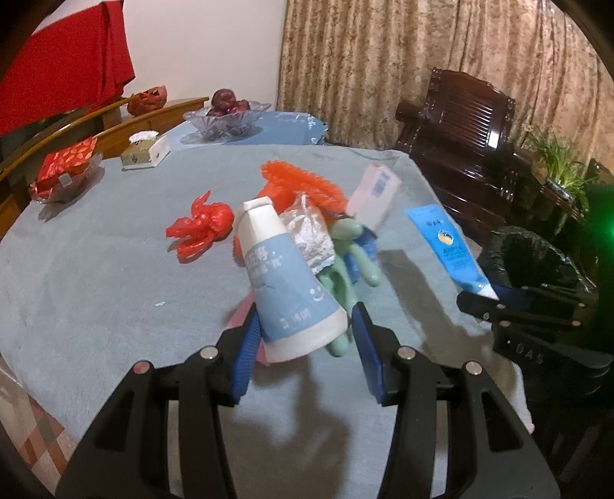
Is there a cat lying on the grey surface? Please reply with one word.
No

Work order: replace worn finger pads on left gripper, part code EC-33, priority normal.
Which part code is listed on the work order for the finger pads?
The part code listed is EC-33.

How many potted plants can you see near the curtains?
There is one potted plant.

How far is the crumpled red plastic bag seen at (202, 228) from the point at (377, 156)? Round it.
40cm.

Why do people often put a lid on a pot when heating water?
To make it boil faster

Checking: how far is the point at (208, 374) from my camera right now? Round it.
7cm.

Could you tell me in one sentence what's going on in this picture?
Black robotic grippers with blue finger pads are working over a grey-covered table, with a pale blue and white bottle between one pair, a blue tube held by another at the right, and a pile of colourful items behind.

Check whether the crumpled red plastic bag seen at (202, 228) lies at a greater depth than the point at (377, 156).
No.

